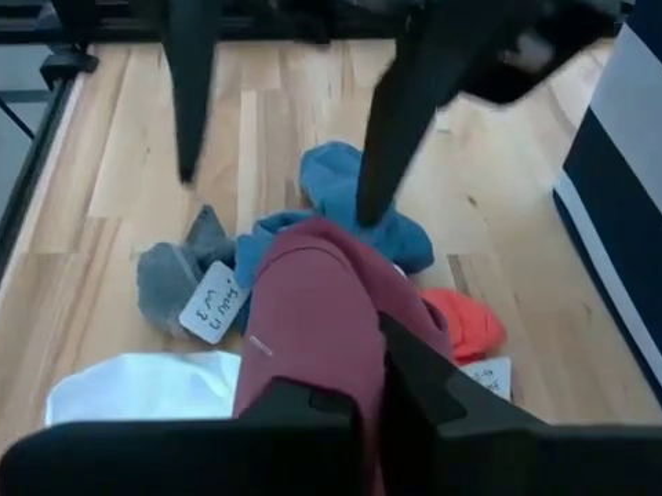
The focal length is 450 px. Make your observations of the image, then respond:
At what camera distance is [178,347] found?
323 mm

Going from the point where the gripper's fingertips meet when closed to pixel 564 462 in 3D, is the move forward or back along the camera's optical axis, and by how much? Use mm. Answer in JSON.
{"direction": "back", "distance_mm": 73}

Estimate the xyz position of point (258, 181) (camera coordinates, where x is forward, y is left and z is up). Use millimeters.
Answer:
(421, 69, 63)

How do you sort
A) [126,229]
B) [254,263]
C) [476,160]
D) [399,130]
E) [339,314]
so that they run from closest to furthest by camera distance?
[339,314] → [399,130] → [254,263] → [126,229] → [476,160]

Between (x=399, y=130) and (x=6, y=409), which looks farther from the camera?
(x=6, y=409)

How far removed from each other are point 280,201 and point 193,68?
0.974ft

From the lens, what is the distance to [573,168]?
39.7 cm

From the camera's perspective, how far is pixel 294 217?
352 mm

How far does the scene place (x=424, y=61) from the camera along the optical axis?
0.428ft

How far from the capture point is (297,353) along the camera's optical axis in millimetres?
74

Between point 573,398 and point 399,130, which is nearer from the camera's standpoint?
point 399,130

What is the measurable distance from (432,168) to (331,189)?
122 mm

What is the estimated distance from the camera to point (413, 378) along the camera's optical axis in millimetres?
71

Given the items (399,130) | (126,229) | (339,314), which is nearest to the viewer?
(339,314)

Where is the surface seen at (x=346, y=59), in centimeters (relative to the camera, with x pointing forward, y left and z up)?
(54.1, -1.9, 22.7)

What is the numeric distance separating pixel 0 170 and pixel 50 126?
119.4cm

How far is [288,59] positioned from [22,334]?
401mm

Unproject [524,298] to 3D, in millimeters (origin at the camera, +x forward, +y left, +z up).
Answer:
(366, -157, -41)

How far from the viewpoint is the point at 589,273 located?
38.2 centimetres

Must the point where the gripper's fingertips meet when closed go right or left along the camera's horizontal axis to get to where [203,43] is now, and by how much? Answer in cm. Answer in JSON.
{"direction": "left", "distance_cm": 4.0}

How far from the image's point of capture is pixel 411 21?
0.15 metres

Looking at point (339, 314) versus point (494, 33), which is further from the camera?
point (494, 33)

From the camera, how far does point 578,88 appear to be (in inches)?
20.96

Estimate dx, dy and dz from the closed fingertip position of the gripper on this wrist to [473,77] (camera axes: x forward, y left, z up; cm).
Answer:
(3.8, -3.9, 7.5)

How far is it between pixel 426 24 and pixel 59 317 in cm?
33.0

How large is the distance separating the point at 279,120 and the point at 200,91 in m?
0.37

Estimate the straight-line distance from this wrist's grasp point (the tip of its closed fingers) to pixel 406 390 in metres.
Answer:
0.04
